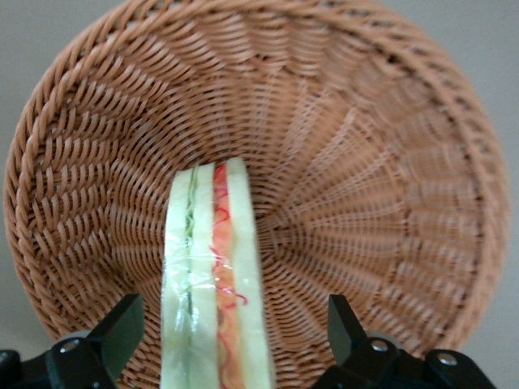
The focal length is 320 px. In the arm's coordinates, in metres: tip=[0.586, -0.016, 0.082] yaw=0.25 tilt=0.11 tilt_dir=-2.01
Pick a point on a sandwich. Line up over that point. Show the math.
Sandwich: at (213, 276)
Spot straight below the gripper: (238, 299)
Offset right in the picture ~ -0.011 m
Offset up in the picture ~ 0.014 m
Picture right, in the arm's axes = (cos(yaw), sin(yaw)) = (cos(0.25), sin(0.25)) = (0.969, 0.247)
Picture up, in the arm's axes = (-sin(yaw), cos(yaw)) = (-0.247, 0.969)
Move = offset right * picture right + offset up * picture up = -0.011 * (0.969, 0.247) + 0.014 * (-0.247, 0.969) = (-0.014, 0.011) m
New position = tip + move = (0.586, -0.016) + (-0.014, 0.011) = (0.572, -0.005) m
Distance to move = sqrt((-0.014)**2 + 0.011**2) = 0.018 m
Lined up already (within 0.02 m)? 0.018 < 0.02, so yes
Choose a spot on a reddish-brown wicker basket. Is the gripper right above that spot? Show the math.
Reddish-brown wicker basket: at (365, 162)
Spot straight below the gripper: (238, 299)
Offset right in the picture ~ 0.079 m
Offset up in the picture ~ 0.061 m
Picture right, in the arm's axes = (cos(yaw), sin(yaw)) = (cos(0.25), sin(0.25)) = (0.969, 0.247)
Picture up, in the arm's axes = (-sin(yaw), cos(yaw)) = (-0.247, 0.969)
Move = offset right * picture right + offset up * picture up = 0.079 * (0.969, 0.247) + 0.061 * (-0.247, 0.969) = (0.061, 0.079) m
New position = tip + move = (0.586, -0.016) + (0.061, 0.079) = (0.647, 0.063) m
Distance to move = sqrt(0.061**2 + 0.079**2) = 0.100 m
Lined up (within 0.02 m)? 0.100 >= 0.02, so no
